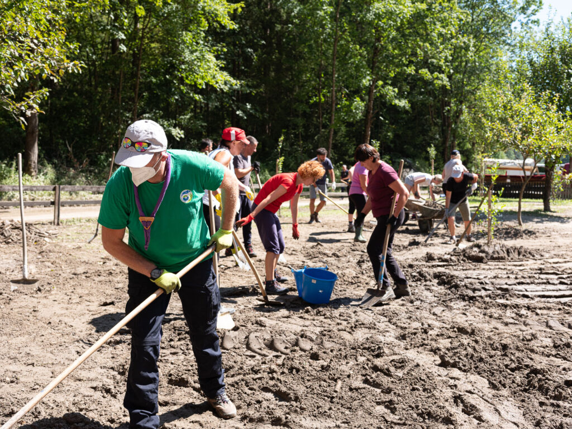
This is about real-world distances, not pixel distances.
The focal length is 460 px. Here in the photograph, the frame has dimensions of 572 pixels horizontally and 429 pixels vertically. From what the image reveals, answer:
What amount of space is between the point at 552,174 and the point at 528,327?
1188 centimetres

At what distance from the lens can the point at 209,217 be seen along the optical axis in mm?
5387

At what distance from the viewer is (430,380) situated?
356 cm

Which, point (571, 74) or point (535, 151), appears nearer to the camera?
point (535, 151)

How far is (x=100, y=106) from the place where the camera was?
20797 mm

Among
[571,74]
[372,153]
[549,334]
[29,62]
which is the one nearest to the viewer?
[549,334]

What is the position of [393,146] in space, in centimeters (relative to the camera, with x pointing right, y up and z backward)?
(810, 511, -3456)

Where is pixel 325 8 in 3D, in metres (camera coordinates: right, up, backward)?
(2.06, 10.60, -23.61)

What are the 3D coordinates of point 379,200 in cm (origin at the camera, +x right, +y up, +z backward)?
(114, 17, -558)

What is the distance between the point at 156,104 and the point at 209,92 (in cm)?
348

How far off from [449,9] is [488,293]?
2702 centimetres

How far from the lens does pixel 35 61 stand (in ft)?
27.8

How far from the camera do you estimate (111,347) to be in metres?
4.09

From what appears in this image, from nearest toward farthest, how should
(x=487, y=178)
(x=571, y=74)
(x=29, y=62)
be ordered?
1. (x=29, y=62)
2. (x=487, y=178)
3. (x=571, y=74)

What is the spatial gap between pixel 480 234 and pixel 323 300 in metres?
6.84

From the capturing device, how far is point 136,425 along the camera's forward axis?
8.68 ft

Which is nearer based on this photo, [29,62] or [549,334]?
[549,334]

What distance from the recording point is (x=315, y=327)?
15.5 feet

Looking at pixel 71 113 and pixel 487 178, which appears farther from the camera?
pixel 71 113

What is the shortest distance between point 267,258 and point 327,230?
5.85 meters

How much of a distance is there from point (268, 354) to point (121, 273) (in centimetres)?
354

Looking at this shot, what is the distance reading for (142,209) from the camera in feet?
8.79

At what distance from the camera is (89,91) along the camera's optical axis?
2097cm
